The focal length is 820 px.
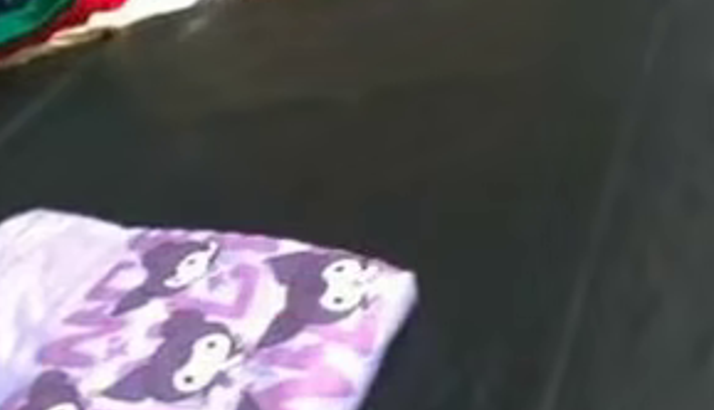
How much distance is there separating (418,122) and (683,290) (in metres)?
0.195

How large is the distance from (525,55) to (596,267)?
181mm

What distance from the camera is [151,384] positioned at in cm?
29.6

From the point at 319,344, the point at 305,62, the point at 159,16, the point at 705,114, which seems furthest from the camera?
the point at 159,16

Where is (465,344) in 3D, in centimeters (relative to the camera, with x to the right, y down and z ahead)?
(4.0, 5.1, 29.4)

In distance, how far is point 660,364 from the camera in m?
0.254

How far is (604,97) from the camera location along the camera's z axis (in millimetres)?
388

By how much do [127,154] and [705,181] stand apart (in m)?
0.385

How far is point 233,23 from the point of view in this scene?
69.0 centimetres

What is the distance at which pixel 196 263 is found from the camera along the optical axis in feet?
1.154

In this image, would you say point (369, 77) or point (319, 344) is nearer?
point (319, 344)

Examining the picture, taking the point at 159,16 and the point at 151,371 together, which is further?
the point at 159,16

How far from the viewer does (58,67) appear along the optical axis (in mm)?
800

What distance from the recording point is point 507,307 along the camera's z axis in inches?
11.84

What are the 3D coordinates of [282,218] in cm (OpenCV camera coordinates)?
(-3.8, 0.8, 41.5)

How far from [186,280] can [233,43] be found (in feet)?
1.140

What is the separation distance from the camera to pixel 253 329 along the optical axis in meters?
0.305

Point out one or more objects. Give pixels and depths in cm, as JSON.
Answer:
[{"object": "shirt", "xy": [137, 398], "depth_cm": 29.1}]
